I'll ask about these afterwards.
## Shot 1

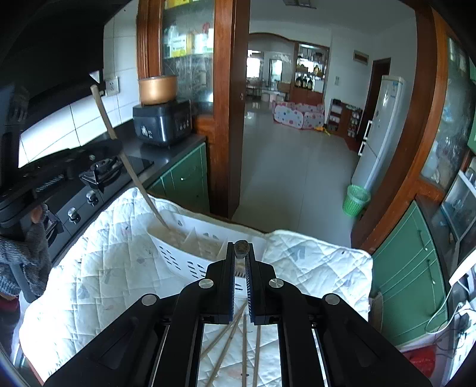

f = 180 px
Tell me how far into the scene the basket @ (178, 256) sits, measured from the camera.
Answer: 27.9 centimeters or so.
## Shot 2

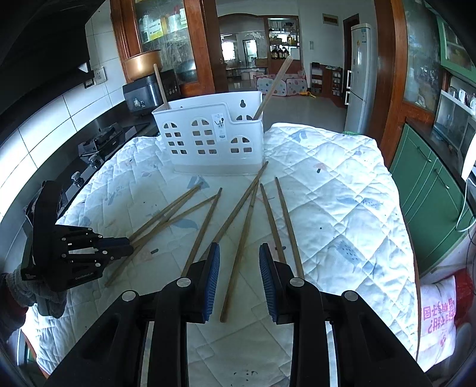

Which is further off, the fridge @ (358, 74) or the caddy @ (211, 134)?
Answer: That's the fridge.
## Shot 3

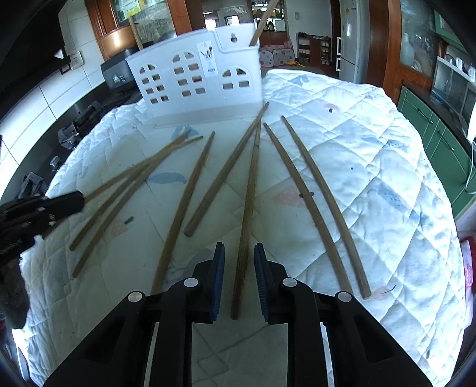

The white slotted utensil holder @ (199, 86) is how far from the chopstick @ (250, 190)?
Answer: ~17.1 centimeters
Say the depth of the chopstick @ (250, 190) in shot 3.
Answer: The chopstick @ (250, 190) in shot 3 sits about 17.0 centimeters away.
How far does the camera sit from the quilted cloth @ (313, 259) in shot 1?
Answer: I'd estimate 39.2 centimeters.
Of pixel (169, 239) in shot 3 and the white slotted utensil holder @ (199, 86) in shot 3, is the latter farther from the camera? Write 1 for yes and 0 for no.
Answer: 1
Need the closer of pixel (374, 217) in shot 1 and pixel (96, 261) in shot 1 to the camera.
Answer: Pixel (96, 261) in shot 1 is nearer.
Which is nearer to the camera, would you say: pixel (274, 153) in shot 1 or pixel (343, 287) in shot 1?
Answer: That would be pixel (343, 287) in shot 1.
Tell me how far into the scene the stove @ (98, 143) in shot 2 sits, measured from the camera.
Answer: 63.7 centimeters from the camera.
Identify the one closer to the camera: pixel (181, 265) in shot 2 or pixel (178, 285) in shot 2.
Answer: The nearer one is pixel (178, 285) in shot 2.
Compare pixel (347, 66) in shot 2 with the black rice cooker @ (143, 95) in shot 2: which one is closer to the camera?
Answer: The black rice cooker @ (143, 95) in shot 2, I think.
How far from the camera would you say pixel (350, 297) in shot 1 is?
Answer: Somewhere near 31.2 centimeters.
